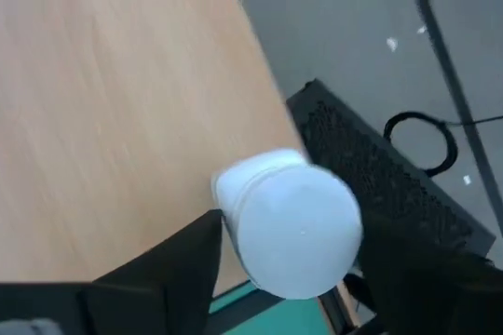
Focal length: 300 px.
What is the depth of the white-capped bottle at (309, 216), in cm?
9.5
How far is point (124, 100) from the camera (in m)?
0.16
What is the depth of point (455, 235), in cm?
70.7
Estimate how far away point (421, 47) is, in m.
1.35
